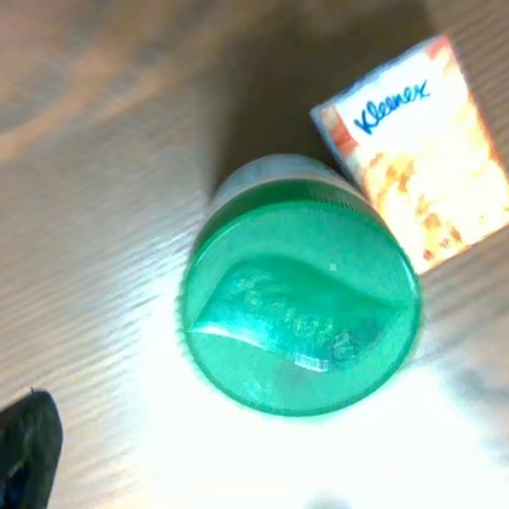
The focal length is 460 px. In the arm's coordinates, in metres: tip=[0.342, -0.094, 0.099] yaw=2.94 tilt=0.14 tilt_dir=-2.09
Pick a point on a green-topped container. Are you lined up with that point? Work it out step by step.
Green-topped container: at (301, 299)
Spot straight below the gripper: (275, 357)
Offset right in the picture ≈ 0.007 m
Offset up in the picture ≈ 0.017 m
Picture right, in the arm's axes = (cos(yaw), sin(yaw)) = (cos(2.94), sin(2.94)) = (-0.980, 0.200)
Picture up, in the arm's axes = (-sin(yaw), cos(yaw)) = (-0.200, -0.980)
Move = offset right × picture right + offset up × picture up = 0.007 × (-0.980, 0.200) + 0.017 × (-0.200, -0.980) = (-0.010, -0.015) m
Target = tip + move = (0.342, -0.094) + (-0.010, -0.015) = (0.332, -0.109) m
Distance to move = √((-0.010)² + (-0.015)²) = 0.018 m
Lined up (within 0.02 m)? 0.018 < 0.02, so yes
